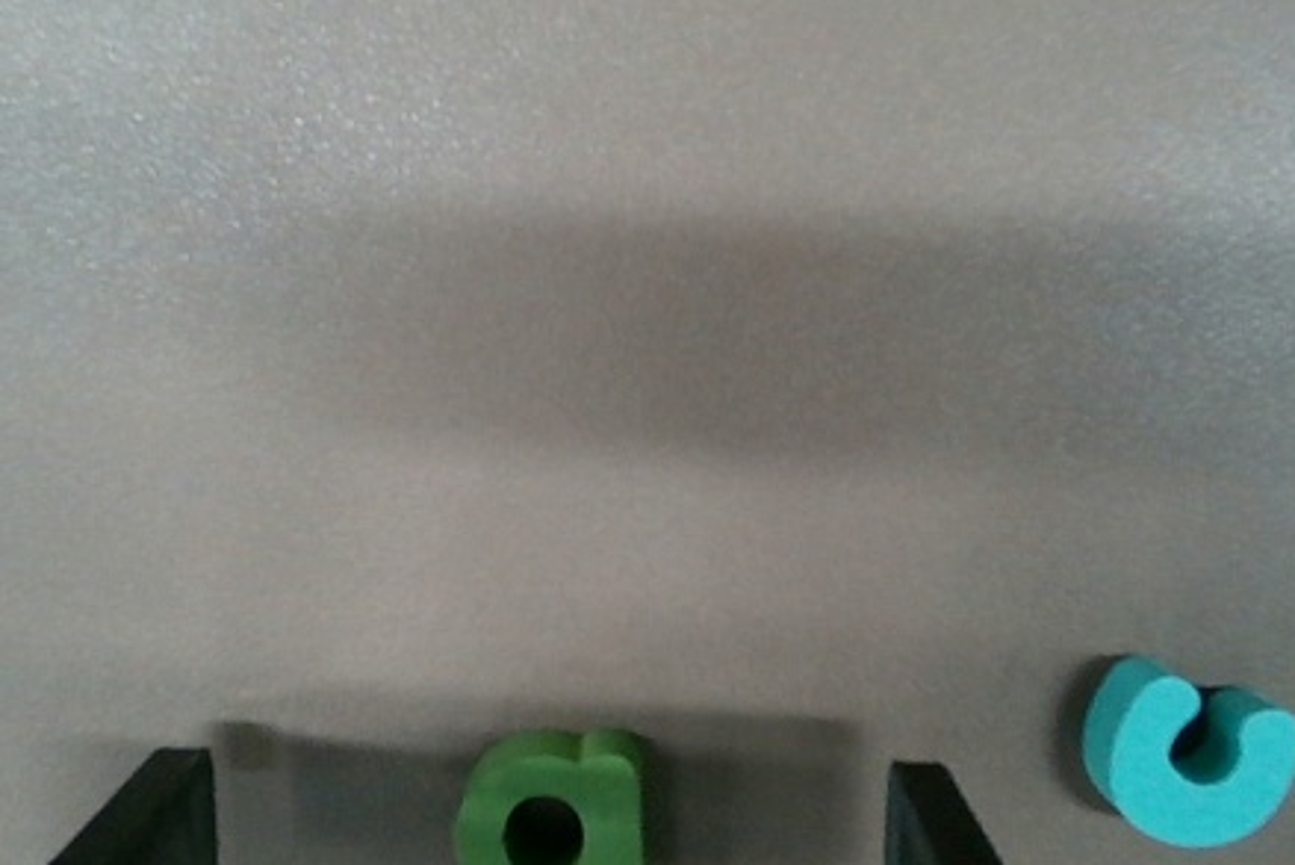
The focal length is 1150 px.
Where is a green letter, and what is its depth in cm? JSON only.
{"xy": [550, 842], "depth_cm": 15.4}
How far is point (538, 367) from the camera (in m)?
0.145
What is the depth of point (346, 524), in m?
0.147
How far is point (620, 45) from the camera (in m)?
0.139
